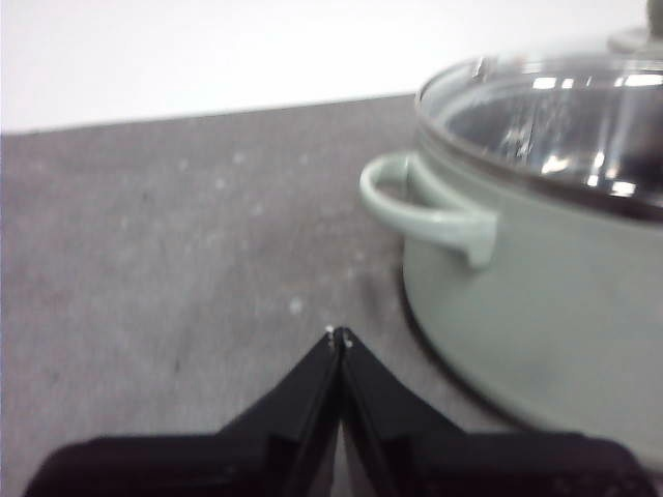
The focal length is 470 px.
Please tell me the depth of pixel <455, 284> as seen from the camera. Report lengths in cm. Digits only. 22.2
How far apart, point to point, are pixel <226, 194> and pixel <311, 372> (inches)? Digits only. 16.2
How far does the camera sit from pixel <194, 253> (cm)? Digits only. 39.9
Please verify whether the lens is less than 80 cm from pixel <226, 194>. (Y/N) Y.
